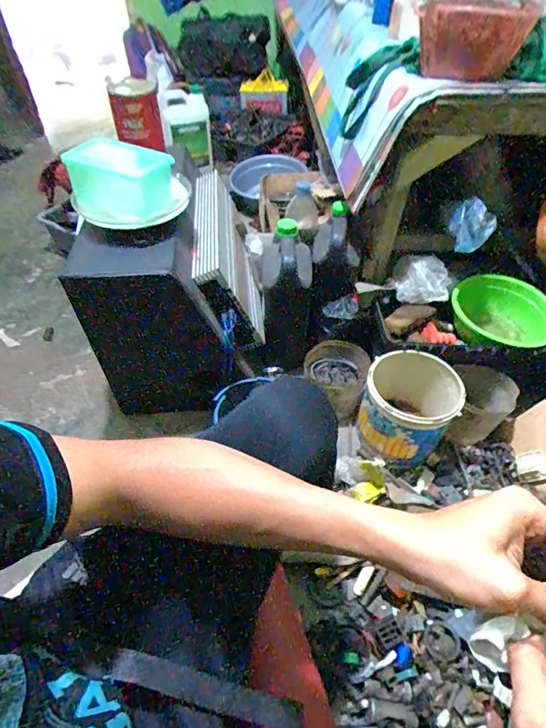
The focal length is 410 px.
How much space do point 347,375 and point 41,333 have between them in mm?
839

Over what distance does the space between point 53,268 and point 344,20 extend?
1.127 metres

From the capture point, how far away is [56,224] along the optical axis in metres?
1.287

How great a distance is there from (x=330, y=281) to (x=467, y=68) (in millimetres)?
450

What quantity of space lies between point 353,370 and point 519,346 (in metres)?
0.352

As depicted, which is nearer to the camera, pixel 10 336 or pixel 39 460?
pixel 39 460

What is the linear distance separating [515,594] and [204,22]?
2.190m

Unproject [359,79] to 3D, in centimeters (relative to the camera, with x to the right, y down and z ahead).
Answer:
(18.2, -60.0, 85.6)

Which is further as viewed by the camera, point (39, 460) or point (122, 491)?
point (122, 491)

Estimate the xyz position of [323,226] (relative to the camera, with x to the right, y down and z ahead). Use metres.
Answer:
(0.126, -0.343, 1.010)

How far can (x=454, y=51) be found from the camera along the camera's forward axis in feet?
2.335

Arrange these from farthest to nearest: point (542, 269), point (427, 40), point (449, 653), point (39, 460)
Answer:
point (542, 269)
point (427, 40)
point (449, 653)
point (39, 460)

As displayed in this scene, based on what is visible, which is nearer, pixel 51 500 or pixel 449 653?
pixel 51 500

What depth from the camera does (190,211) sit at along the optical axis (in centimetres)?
76.1

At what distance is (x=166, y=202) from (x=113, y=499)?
0.584 metres

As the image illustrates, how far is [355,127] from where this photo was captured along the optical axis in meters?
0.854

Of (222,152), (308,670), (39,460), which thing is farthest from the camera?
(222,152)

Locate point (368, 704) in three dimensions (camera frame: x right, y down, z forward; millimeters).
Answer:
(141, 501, 598)

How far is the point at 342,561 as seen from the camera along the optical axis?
70.1 cm

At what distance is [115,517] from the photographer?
309 millimetres

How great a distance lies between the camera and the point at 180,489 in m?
0.321

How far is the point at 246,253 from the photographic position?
982 mm

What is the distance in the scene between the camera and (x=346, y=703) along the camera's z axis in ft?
1.964
